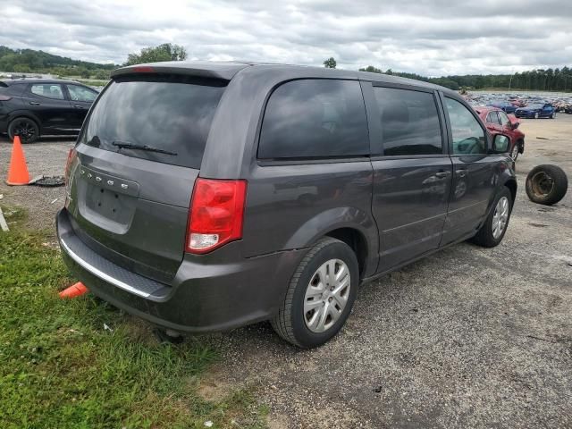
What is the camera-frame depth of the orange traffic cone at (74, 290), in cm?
352.3
